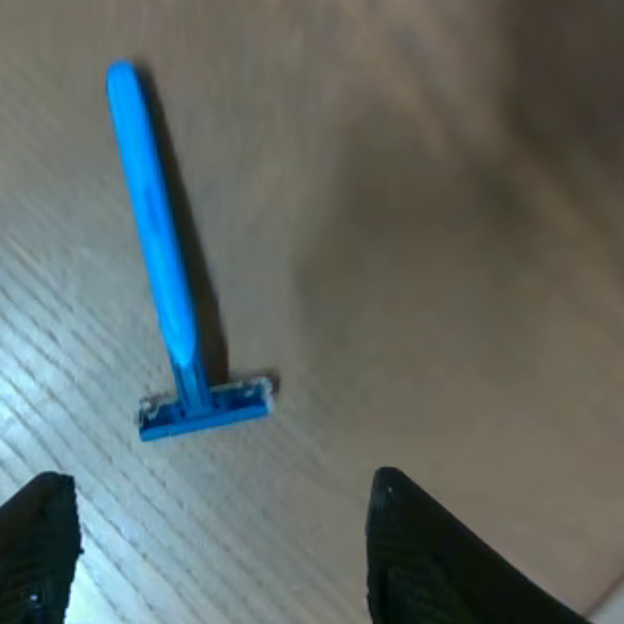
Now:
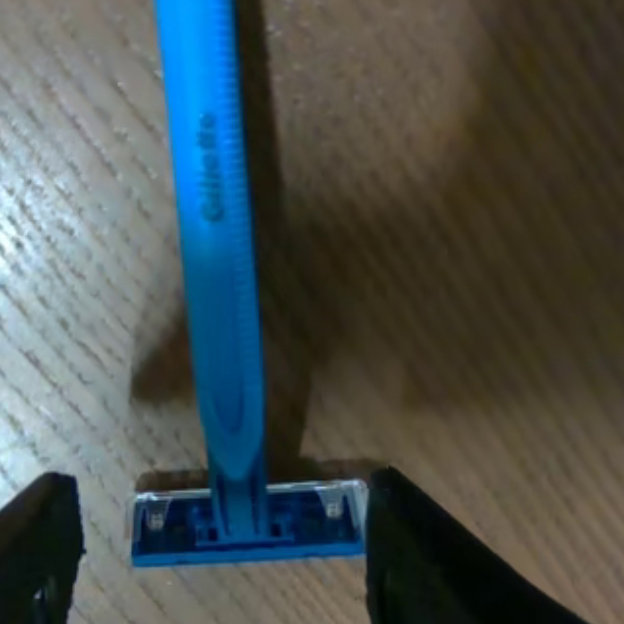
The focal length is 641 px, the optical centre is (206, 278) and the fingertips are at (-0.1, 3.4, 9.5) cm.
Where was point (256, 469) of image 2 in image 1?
[196, 360]
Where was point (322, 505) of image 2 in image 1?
[243, 391]
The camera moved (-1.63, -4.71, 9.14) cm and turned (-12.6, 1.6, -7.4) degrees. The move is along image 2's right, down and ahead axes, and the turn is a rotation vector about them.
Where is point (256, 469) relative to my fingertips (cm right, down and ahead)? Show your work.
Match in image 1: (196, 360)
Lens distortion: small
Corrected for the turn = (196, 360) rotated by (12.6, -1.6, 7.4) degrees = (177, 216)
Disparity in y = 216 − 469 = -253 px
Pixels from centre = 216 − 278 = -62 px
Depth = (focal length × move down − pixels from centre × move ahead) ÷ disparity = (641 × (-4.71) − (-62) × 9.14) ÷ (-253) = (-3019.11 − (-566.68)) ÷ (-253) = -2452.43 ÷ (-253) = 9.7 cm
Right of the camera = (x − centre x) × depth ÷ focal length = (256 − 206) × 9.7 ÷ 641 = 0.8 cm
Down from the camera = (y − centre y) × depth ÷ focal length = (469 − 278) × 9.7 ÷ 641 = 2.9 cm
From the fingertips = (right, down, depth) − fingertips = (0.8, 2.9, 9.7) − (-0.1, 3.4, 9.5) = (0.9, -0.5, 0.2) cm
Between the fingers? yes
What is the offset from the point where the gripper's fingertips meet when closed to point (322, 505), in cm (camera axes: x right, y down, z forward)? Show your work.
Match in image 1: (243, 391)
Lens distortion: small
Corrected for the turn = (243, 391) rotated by (12.6, -1.6, 7.4) degrees = (219, 252)
Disparity in y = 252 − 505 = -253 px
Pixels from centre = 252 − 278 = -26 px
Depth = (focal length × move down − pixels from centre × move ahead) ÷ disparity = (641 × (-4.71) − (-26) × 9.14) ÷ (-253) = (-3019.11 − (-237.64)) ÷ (-253) = -2781.47 ÷ (-253) = 11.0 cm
Right of the camera = (x − centre x) × depth ÷ focal length = (322 − 206) × 11.0 ÷ 641 = 2.0 cm
Down from the camera = (y − centre y) × depth ÷ focal length = (505 − 278) × 11.0 ÷ 641 = 3.9 cm
From the fingertips = (right, down, depth) − fingertips = (2.0, 3.9, 11.0) − (-0.1, 3.4, 9.5) = (2.1, 0.5, 1.5) cm
Between the fingers? maybe
